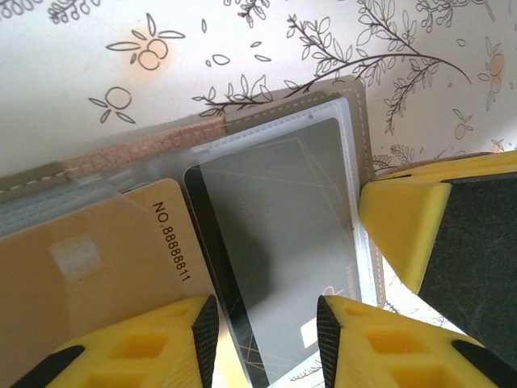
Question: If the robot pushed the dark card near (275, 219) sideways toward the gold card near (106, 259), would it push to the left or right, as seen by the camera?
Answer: Left.

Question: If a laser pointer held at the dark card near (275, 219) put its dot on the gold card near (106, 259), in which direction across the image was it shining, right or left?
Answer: Left.

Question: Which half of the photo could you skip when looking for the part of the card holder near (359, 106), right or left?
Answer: Left.

